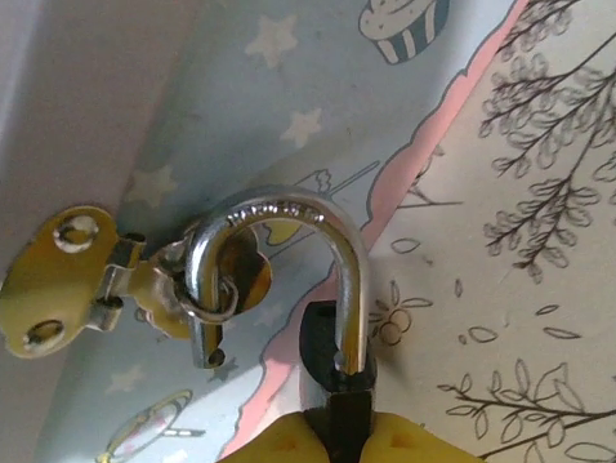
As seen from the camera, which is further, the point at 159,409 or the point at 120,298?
the point at 159,409

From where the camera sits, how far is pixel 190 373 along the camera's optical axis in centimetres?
10.5

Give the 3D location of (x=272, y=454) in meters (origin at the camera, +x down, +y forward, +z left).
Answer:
(0.034, 0.076, 0.005)

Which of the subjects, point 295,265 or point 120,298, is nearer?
point 120,298

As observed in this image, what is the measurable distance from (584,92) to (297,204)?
0.051 metres

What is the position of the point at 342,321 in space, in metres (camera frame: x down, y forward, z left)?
(0.015, 0.083, -0.006)

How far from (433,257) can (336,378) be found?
0.032m

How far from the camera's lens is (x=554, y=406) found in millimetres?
82

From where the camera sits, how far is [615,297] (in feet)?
0.251

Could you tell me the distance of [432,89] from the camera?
0.308ft

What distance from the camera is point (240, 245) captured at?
0.271 feet

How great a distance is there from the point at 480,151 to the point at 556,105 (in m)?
0.015

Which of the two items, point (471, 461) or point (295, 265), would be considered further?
point (295, 265)

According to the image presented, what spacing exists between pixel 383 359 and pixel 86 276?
0.204 ft

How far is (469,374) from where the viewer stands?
92 mm

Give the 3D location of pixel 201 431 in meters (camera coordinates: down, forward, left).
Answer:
(0.049, 0.121, 0.026)

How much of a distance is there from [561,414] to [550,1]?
0.071 meters

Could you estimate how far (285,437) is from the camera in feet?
0.266

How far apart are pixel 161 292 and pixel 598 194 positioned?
72mm

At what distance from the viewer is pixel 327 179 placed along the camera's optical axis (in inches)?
3.69

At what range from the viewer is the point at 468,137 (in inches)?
3.73
